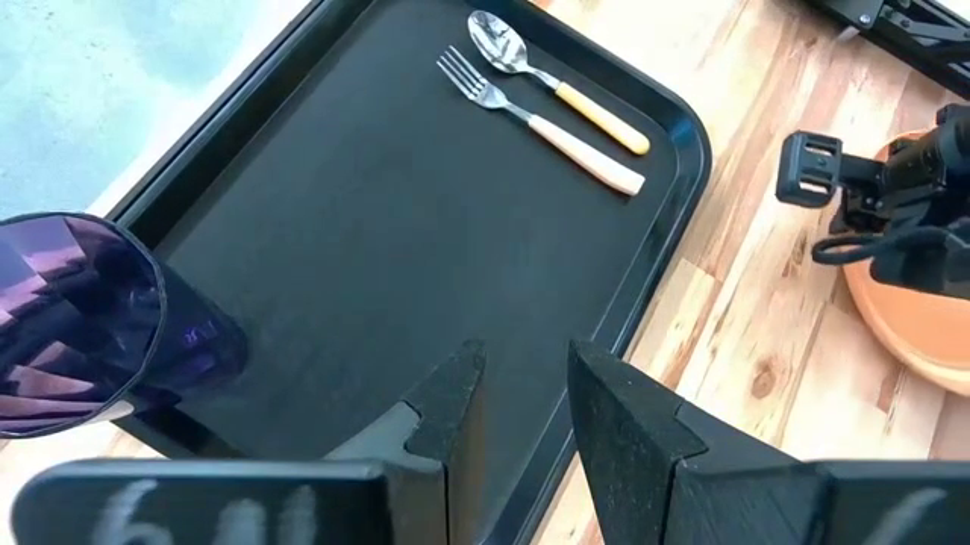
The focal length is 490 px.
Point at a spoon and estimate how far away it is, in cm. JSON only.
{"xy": [500, 44], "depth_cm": 43.9}
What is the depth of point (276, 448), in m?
0.342
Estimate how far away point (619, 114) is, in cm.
45.4
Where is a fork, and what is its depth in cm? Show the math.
Pixel: (482, 93)
Edge pixels: (440, 58), (636, 193)
Size in the image = √((636 - 440)² + (193 - 58)²) = 238 px
Physical size ≈ 21.2 cm
Distance from the camera = focal length · physical size / size in the image = 490 · 21.2 / 238 = 43.6 cm
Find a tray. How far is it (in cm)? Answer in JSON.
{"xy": [388, 229], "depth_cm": 39.5}
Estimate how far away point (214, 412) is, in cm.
34.2
